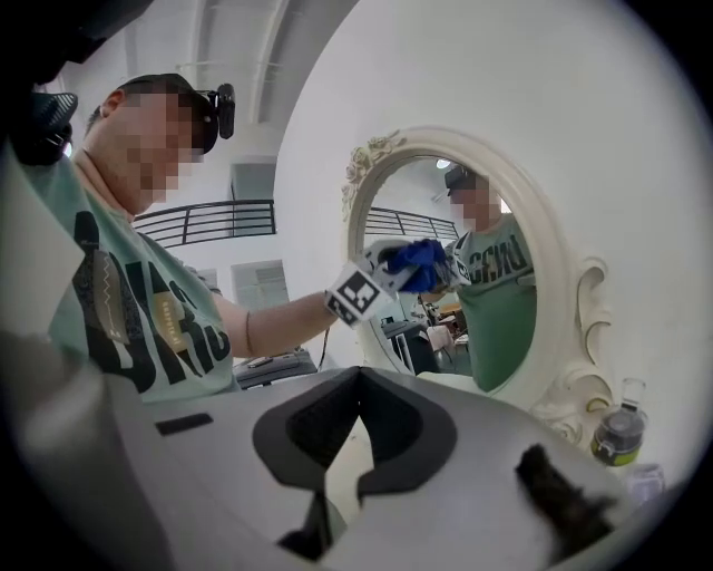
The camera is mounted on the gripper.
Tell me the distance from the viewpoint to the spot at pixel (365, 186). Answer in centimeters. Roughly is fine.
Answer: Close to 40 centimeters.
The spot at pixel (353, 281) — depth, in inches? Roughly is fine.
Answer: Approximately 9 inches.
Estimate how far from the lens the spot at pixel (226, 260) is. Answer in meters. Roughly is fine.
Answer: The spot at pixel (226, 260) sits about 1.91 meters away.
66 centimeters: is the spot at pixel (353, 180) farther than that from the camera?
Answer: no
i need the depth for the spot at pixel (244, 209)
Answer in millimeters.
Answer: Maybe 2486 millimeters.
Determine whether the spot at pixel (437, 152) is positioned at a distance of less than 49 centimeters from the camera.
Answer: yes
